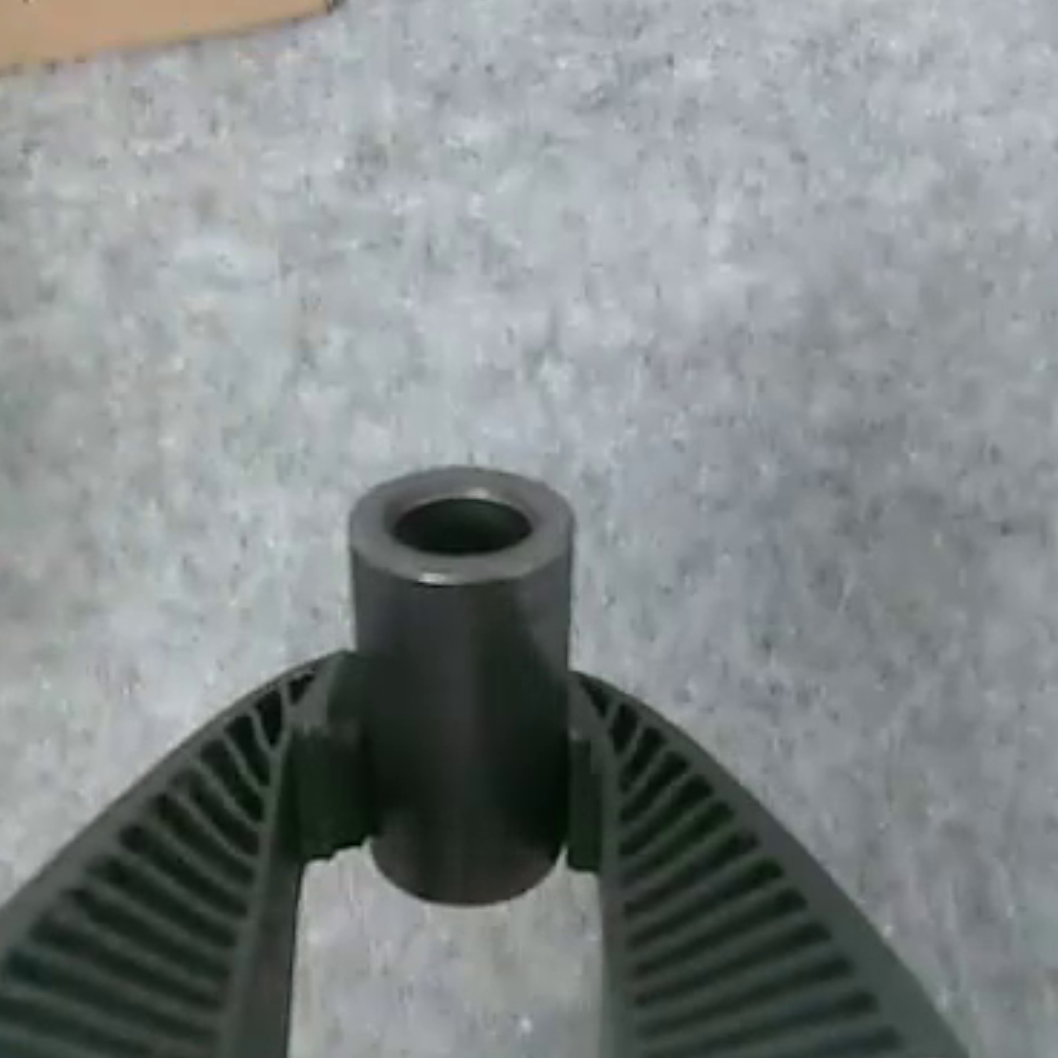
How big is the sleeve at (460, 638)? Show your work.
Actual size ≈ 4.3 cm
Opposite edges: (460, 468), (460, 904)
Size in the image = 904 − 468 = 436 px
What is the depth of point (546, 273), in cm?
29.8
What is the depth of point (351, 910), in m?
0.253
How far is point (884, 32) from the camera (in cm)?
31.6
